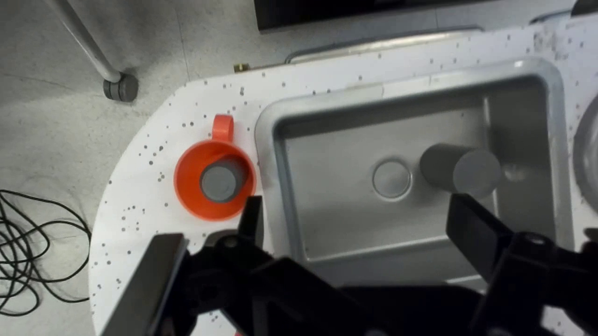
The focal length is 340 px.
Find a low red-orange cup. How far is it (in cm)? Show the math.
Position in the image: (191, 198)
Edges: (187, 211), (240, 149)
Apparent span = sqrt((240 - 187)**2 + (211 - 149)**2) = 82 px
Real span ~ 5.8 cm
Depth = focal length * real span / apparent span = 340 * 5.8 / 82 = 24.0 cm
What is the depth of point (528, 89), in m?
0.295
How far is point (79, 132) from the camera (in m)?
0.803
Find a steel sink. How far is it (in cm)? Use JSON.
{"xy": [276, 112], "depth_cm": 27.3}
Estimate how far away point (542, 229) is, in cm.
30.7
